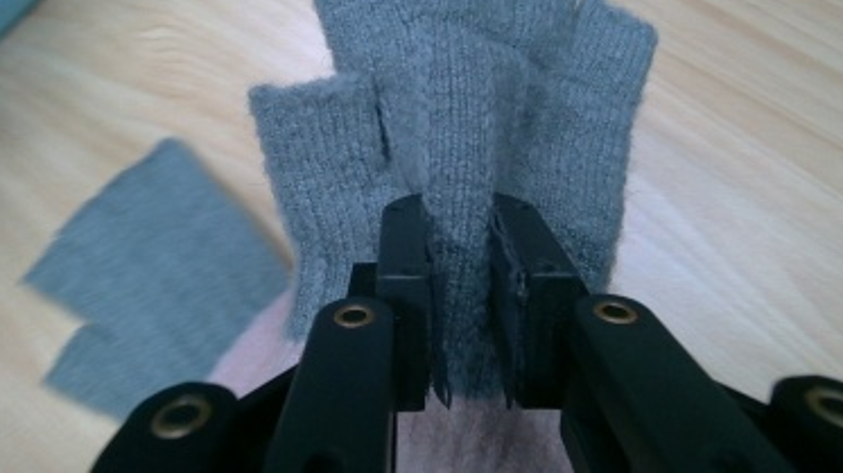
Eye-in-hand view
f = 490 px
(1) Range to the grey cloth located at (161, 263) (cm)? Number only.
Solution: 23
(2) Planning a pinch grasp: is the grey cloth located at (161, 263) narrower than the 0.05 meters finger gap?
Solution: no
